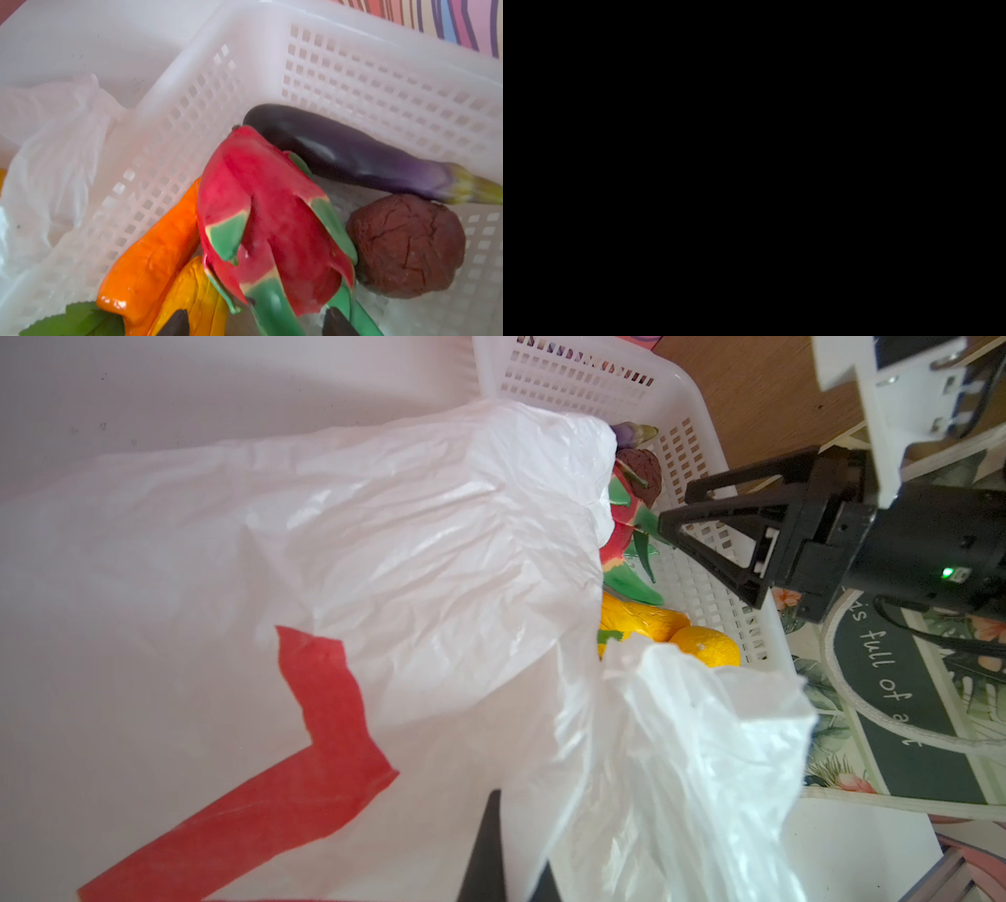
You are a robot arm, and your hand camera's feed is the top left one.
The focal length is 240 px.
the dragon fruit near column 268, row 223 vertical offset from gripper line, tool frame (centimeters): up: 0.9
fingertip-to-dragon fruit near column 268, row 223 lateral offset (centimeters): right: 0.8
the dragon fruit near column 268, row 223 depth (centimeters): 13.4
